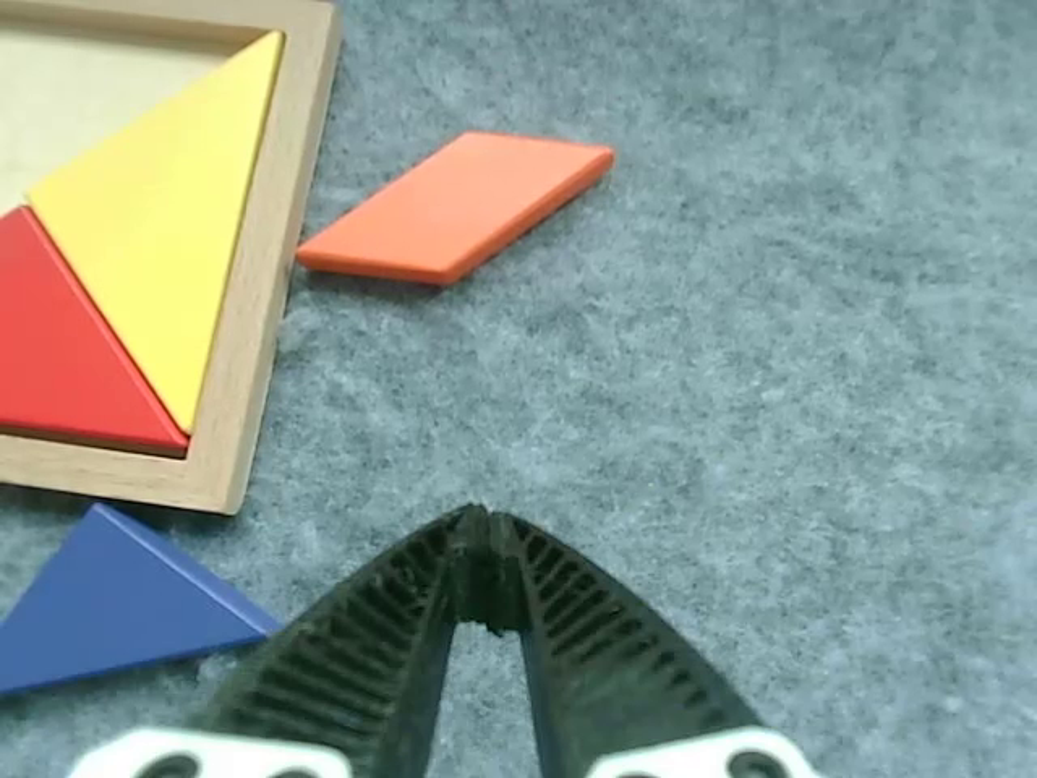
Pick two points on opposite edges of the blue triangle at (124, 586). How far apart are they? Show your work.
True size ≈ 3.2 cm
Edge pixels: (109, 508), (140, 665)
Size in the image = √((140 - 109)² + (665 - 508)²) = 160 px
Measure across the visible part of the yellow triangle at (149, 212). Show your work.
True size ≈ 4.6 cm
Edge pixels: (36, 186), (237, 233)
Size in the image = √((237 - 36)² + (233 - 186)²) = 206 px
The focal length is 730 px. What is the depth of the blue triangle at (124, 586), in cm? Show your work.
Distance = focal length · true size / size in the image = 730 · 3.2 / 160 = 14.6 cm
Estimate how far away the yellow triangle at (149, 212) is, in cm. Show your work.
Distance = focal length · true size / size in the image = 730 · 4.6 / 206 = 16.3 cm
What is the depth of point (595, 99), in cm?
17.9
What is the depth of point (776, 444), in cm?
16.0
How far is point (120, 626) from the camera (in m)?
0.14
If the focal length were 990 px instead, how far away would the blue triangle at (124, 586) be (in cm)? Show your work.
Distance = focal length · true size / size in the image = 990 · 3.2 / 160 = 19.8 cm
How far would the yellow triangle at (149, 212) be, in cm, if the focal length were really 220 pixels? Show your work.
Distance = focal length · true size / size in the image = 220 · 4.6 / 206 = 4.9 cm
